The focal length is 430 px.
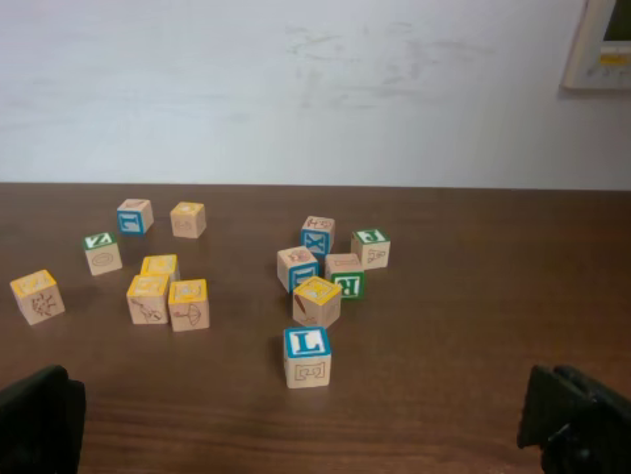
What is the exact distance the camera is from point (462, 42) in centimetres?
54.3

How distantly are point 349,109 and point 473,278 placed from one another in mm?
278

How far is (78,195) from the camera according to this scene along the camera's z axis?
579 mm

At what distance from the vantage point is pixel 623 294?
0.429m

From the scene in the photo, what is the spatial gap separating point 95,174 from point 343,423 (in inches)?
20.60

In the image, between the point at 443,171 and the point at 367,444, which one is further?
the point at 443,171

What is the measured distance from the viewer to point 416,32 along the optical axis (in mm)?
535

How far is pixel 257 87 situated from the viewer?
560 millimetres

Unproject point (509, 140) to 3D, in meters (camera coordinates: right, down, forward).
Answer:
(0.266, -0.133, 0.609)

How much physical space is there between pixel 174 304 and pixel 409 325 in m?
0.199

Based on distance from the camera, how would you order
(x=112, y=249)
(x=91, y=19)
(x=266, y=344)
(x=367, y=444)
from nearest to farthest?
(x=367, y=444) → (x=266, y=344) → (x=112, y=249) → (x=91, y=19)

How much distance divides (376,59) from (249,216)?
0.257 metres

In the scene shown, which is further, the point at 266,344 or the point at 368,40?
the point at 368,40

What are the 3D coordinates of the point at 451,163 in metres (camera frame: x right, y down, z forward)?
(0.193, -0.104, 0.624)

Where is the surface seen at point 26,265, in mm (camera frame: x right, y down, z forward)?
(-306, 30, 427)

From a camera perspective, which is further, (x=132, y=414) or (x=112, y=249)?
(x=112, y=249)

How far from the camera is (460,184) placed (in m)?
0.641

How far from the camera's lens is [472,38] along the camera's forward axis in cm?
54.1

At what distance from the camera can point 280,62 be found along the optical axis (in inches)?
21.47

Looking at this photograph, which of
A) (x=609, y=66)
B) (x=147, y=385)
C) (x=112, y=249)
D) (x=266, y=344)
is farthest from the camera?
(x=609, y=66)

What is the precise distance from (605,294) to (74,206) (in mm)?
622

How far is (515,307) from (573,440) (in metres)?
0.350

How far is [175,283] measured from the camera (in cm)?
35.9
